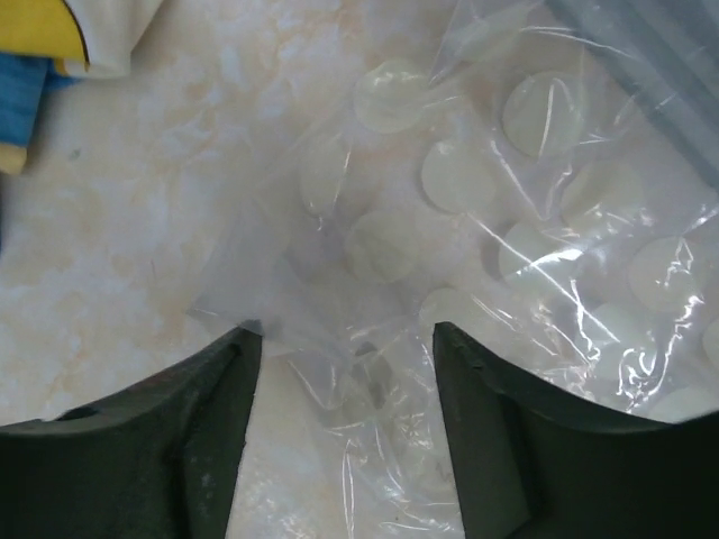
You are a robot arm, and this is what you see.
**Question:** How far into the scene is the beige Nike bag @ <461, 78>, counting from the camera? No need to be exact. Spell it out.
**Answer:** not in view

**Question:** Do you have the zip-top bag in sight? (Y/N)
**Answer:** Y

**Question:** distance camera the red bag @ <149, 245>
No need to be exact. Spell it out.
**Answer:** no red bag in view

